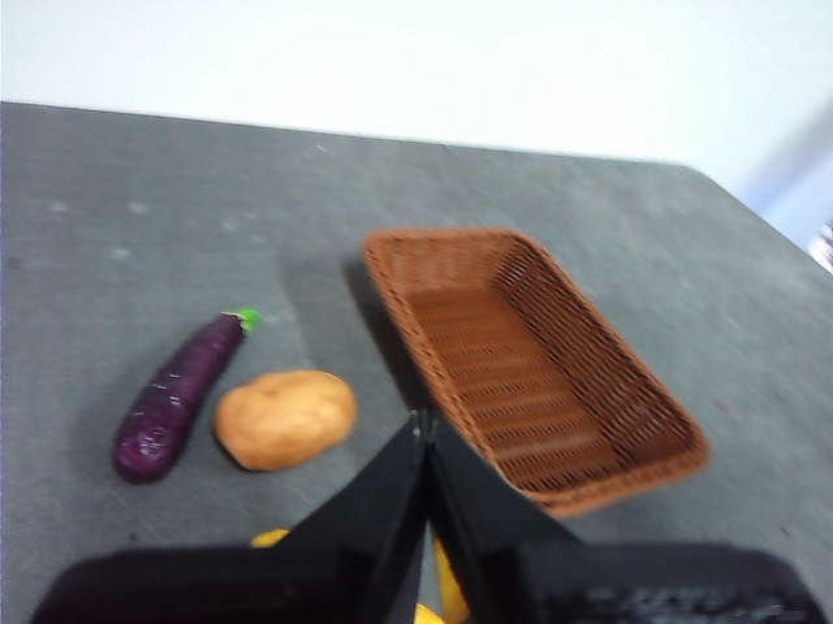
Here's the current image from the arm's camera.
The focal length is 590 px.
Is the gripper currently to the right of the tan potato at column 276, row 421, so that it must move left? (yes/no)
yes

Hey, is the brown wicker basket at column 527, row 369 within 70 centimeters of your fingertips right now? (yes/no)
yes

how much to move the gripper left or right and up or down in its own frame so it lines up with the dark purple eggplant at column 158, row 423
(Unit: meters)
0.16 meters to the left, 0.11 meters down

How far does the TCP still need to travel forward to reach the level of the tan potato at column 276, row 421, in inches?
8 inches

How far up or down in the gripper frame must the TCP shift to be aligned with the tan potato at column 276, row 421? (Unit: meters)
0.12 meters down

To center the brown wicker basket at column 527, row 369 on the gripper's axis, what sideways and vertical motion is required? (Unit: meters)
0.09 meters to the right, 0.16 meters down

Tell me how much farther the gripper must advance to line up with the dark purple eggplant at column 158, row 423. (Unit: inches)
8 inches

